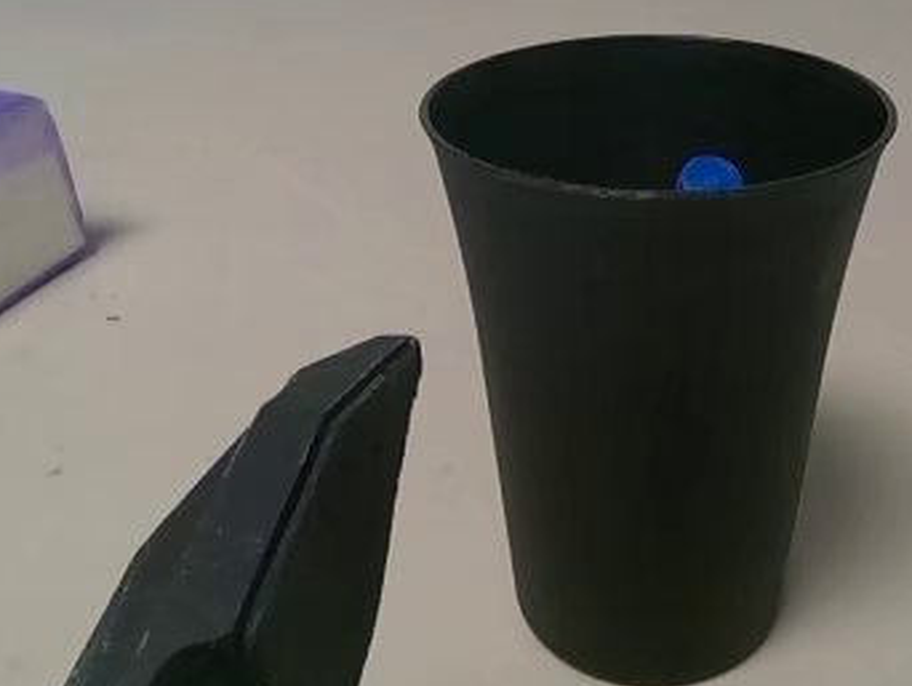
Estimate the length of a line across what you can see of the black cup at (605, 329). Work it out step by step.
Real size ≈ 12.9 cm
Edge pixels: (533, 631), (676, 39)
Size in the image = sqrt((676 - 533)^2 + (631 - 39)^2) = 609 px
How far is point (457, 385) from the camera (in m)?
0.313
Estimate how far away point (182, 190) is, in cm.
44.5
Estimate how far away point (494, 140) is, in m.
0.210
